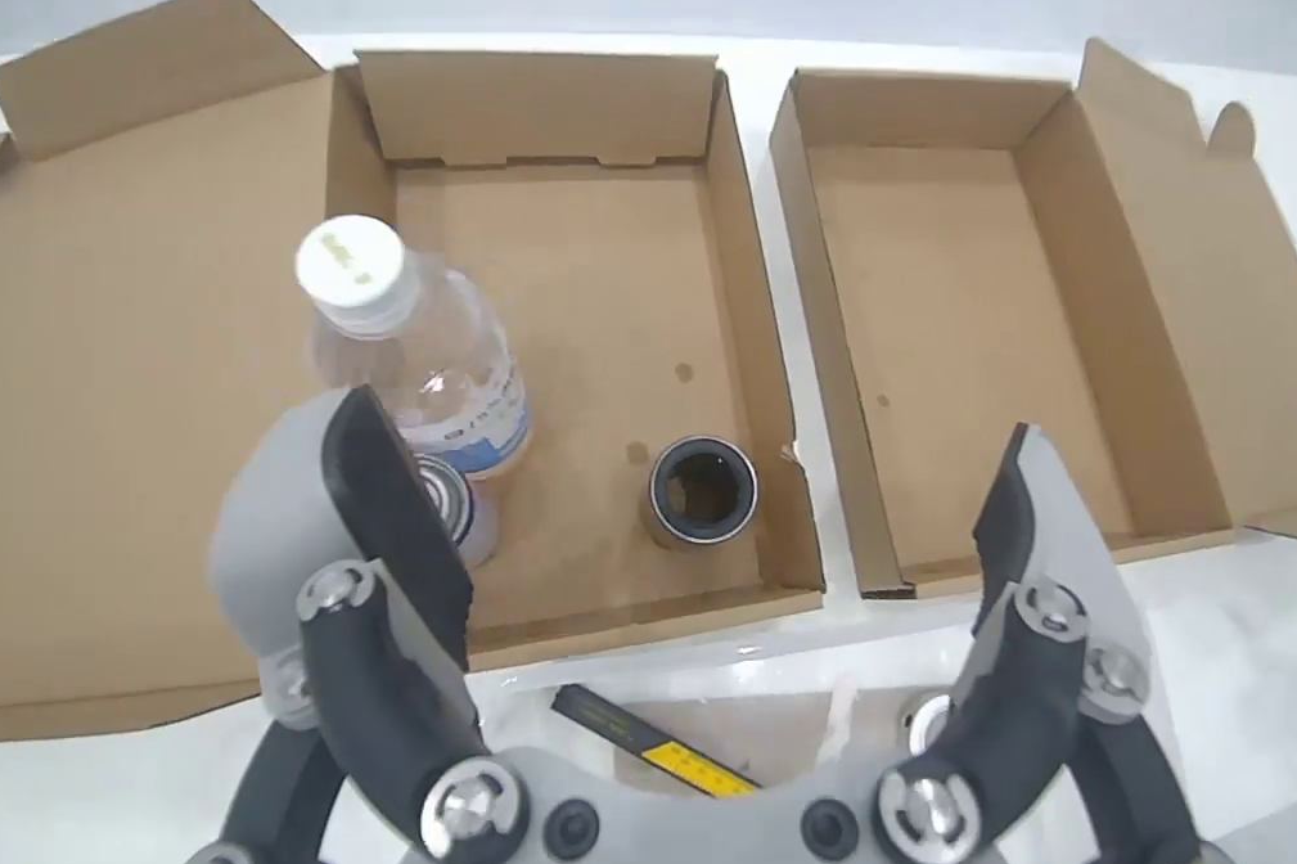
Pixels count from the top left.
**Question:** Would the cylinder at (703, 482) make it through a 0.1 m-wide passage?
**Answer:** Yes

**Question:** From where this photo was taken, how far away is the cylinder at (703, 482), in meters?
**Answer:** 0.306

